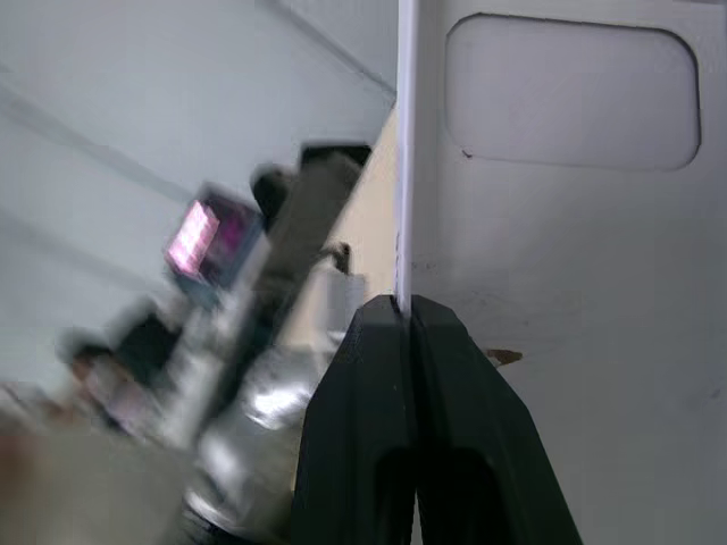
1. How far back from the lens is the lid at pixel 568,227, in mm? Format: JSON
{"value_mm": 113}
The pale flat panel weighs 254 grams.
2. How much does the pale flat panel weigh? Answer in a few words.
254 grams
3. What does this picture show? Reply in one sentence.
A dark two-fingered gripper is holding the edge of a flat, pale panel, with a blurry, tilted room in the background.
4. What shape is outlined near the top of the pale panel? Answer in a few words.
A rounded rectangle
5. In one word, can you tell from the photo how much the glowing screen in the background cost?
Unknown
